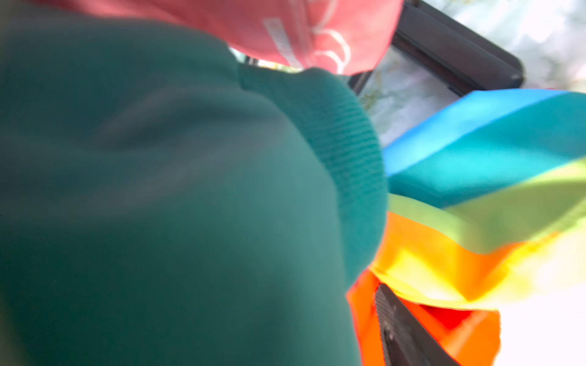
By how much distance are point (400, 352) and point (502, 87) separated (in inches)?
7.71

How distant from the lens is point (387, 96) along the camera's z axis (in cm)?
23.4

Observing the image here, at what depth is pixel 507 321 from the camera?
22.8cm

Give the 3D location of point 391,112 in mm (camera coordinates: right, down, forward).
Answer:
(100, -72, 237)

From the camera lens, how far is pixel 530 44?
0.168 meters

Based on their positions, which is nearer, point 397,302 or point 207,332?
point 207,332

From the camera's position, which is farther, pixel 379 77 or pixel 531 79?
pixel 379 77

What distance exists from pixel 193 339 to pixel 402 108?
0.253 m

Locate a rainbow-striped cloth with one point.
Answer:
[475, 158]

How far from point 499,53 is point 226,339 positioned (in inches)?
9.36

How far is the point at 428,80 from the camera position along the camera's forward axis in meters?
0.210

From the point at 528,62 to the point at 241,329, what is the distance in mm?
267

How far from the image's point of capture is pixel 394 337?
0.073 m

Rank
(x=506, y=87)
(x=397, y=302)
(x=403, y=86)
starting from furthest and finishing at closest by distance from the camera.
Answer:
(x=403, y=86)
(x=506, y=87)
(x=397, y=302)

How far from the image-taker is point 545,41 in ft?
0.535

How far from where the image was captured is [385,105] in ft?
0.781

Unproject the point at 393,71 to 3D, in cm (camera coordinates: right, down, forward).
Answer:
(9.8, -11.1, 22.5)

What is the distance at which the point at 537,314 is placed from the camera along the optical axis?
211 mm
